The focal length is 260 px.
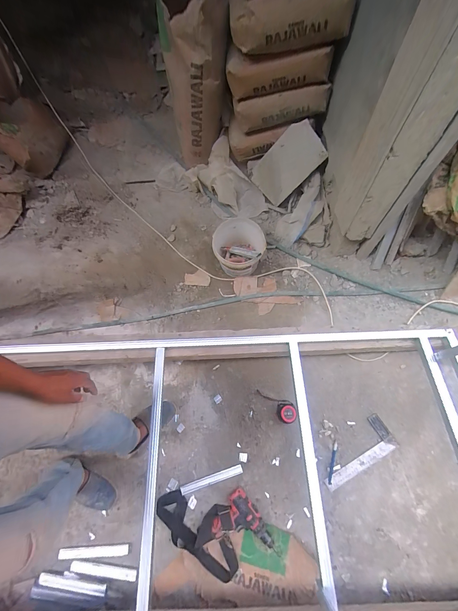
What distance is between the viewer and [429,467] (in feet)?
3.085

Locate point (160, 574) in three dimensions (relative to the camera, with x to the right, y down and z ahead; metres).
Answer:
(-0.218, 0.858, 0.832)

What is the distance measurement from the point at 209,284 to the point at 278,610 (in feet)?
3.511

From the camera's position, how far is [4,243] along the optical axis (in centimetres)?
133.4

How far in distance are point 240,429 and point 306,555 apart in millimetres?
420

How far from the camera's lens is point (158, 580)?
2.701 ft

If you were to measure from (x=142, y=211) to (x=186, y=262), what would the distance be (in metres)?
0.418

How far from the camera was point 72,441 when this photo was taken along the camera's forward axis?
0.681 metres

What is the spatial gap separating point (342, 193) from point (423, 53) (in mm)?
484

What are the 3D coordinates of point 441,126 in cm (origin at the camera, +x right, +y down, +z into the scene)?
(54.8, -46.1, 67.2)

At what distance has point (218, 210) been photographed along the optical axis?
1.339 meters

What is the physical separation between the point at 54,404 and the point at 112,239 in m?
0.944

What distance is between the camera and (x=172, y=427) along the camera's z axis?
1.034m

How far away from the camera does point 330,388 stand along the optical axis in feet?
3.467

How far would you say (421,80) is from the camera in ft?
1.921

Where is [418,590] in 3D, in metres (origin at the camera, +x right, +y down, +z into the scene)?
(0.580, 0.872, 0.795)

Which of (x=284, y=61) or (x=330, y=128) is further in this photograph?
(x=330, y=128)

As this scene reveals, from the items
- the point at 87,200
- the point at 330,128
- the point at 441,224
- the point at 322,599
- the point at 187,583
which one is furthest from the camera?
the point at 87,200

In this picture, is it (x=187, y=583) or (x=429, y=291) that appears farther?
(x=429, y=291)

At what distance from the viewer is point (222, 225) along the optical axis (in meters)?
1.078

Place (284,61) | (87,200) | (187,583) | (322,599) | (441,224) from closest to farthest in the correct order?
(322,599)
(187,583)
(441,224)
(284,61)
(87,200)

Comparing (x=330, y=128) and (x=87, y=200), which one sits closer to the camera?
(x=330, y=128)

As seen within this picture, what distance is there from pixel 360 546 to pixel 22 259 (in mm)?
1765
